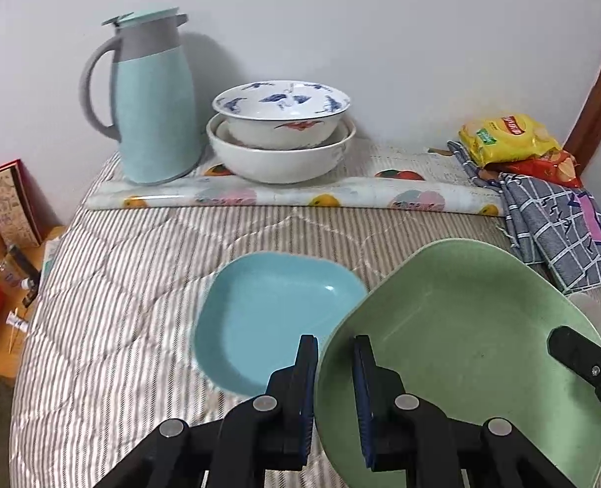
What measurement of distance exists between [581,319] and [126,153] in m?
0.498

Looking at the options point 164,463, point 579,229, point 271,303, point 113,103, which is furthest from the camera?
point 579,229

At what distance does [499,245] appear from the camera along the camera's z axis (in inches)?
14.37

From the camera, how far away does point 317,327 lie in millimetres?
267

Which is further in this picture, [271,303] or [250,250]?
[250,250]

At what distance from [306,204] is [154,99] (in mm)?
239

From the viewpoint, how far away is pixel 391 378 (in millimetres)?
88

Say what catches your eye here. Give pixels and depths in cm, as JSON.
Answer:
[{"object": "blue plate", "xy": [274, 319], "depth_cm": 27.0}, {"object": "bed", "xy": [106, 319], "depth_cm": 26.4}]

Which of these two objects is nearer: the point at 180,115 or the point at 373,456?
the point at 373,456

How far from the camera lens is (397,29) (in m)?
0.377

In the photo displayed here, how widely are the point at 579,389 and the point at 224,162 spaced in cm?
40.2

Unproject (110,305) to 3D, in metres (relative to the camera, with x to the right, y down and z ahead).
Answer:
(-0.206, 0.060, 0.277)

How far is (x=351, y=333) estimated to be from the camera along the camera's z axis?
12.1 centimetres

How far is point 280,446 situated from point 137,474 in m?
0.038

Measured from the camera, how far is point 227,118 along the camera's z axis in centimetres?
33.5

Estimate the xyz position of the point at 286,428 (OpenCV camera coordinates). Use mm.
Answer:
(-5, 49, 71)

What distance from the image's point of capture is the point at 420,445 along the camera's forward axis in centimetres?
5.6

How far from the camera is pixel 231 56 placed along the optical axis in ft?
1.320
